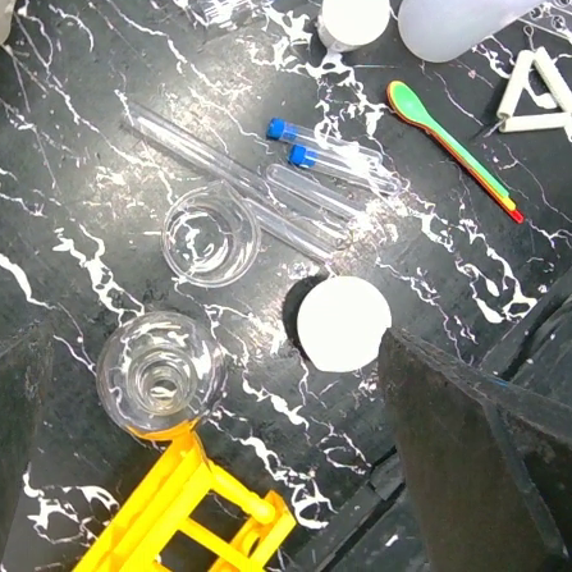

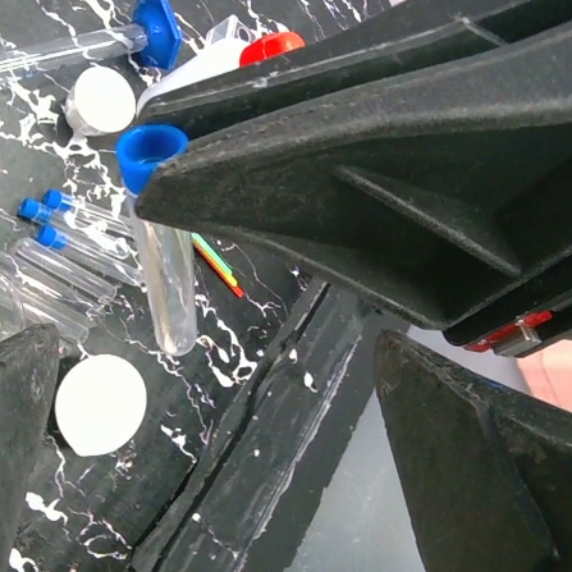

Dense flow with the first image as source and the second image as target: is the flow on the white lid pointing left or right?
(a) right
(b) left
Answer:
b
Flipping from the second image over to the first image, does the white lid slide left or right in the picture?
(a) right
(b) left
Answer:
a
